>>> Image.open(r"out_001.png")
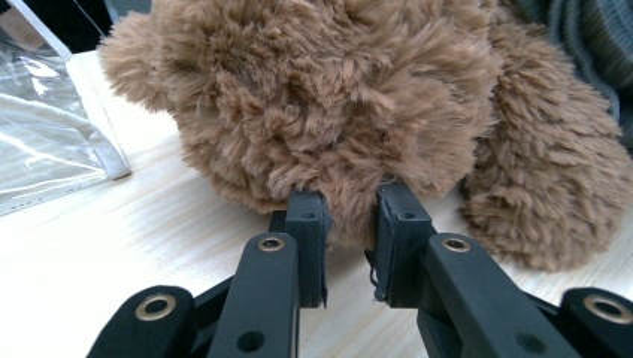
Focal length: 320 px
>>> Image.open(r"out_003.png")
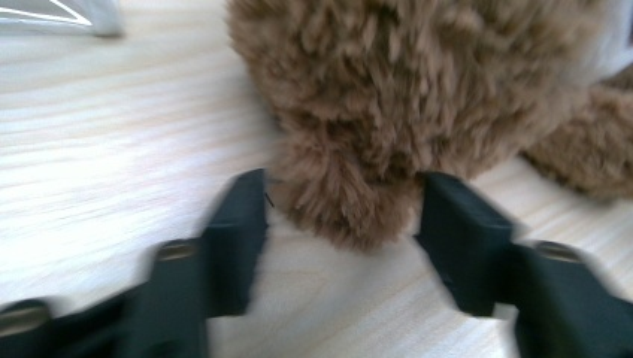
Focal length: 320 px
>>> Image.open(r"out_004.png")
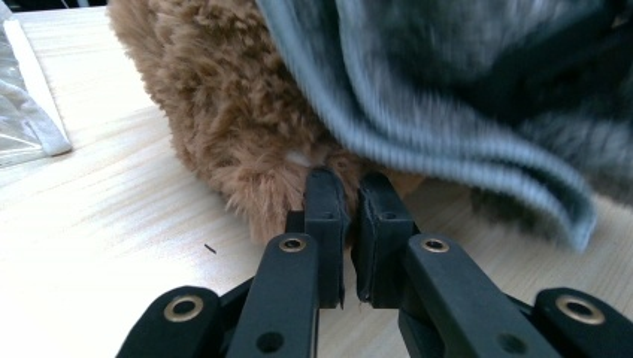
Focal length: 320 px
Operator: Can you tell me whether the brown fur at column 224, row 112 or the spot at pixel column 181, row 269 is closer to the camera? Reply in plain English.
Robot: The closer one is the brown fur at column 224, row 112.
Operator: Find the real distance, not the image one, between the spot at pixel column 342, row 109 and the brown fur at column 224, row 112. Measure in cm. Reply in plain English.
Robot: It comes to 4.2 centimetres.
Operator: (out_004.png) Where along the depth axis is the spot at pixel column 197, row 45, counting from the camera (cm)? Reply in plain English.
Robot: Roughly 9.6 centimetres from the viewpoint.
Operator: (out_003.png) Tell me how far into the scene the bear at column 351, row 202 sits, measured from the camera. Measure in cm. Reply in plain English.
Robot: 9.3 centimetres, roughly.
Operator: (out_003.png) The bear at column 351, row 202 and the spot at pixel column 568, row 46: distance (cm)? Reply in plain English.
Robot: Estimated: 6.0 centimetres.
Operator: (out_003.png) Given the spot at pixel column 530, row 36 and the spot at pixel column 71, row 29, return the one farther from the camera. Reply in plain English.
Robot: Farther: the spot at pixel column 71, row 29
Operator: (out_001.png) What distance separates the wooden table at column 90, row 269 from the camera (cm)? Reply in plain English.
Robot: It's roughly 13.9 centimetres from the lens.
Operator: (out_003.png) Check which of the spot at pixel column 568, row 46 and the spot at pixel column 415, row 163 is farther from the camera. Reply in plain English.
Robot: The spot at pixel column 415, row 163 is farther.
